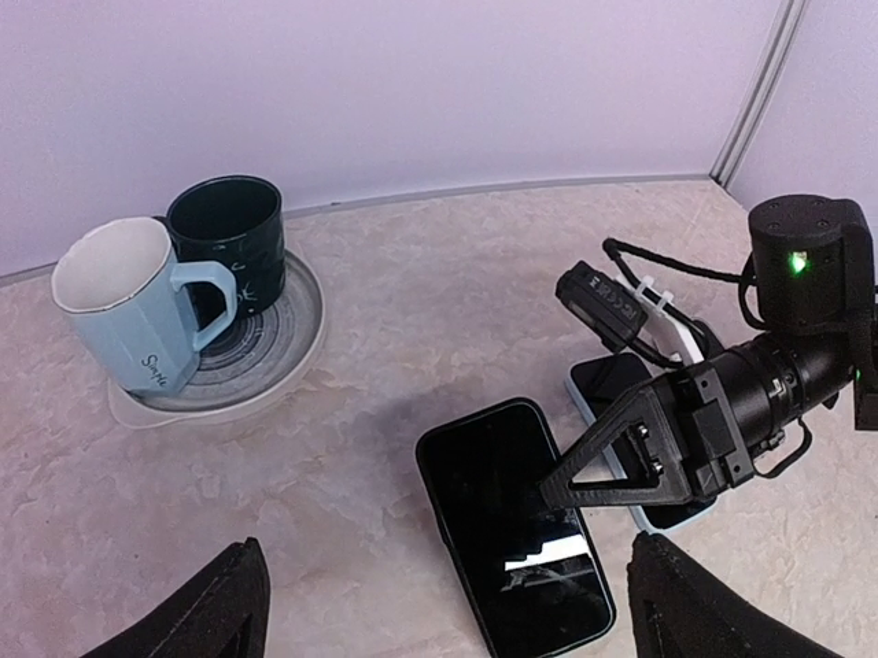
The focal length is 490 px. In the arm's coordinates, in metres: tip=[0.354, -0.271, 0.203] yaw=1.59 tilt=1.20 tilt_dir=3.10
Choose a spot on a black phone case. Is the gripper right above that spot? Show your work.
Black phone case: pixel (531, 405)
Spot straight below the gripper: (400, 647)
Error right in the image ≈ 0.080 m
Error up in the image ≈ 0.145 m
Image right, in the arm's axes = (cos(yaw), sin(yaw)) = (cos(1.59), sin(1.59)) = (-0.019, 1.000)
Image up, in the arm's axes = (-sin(yaw), cos(yaw)) = (-1.000, -0.019)
Move = error right × image right + error up × image up = 0.080 × (-0.019, 1.000) + 0.145 × (-1.000, -0.019) = (-0.147, 0.077) m
Goal = tip + move = (0.354, -0.271) + (-0.147, 0.077) = (0.207, -0.194) m
Distance to move = √((-0.147)² + 0.077²) = 0.166 m
Lined up (within 0.02 m)? 0.166 ≥ 0.02, so no
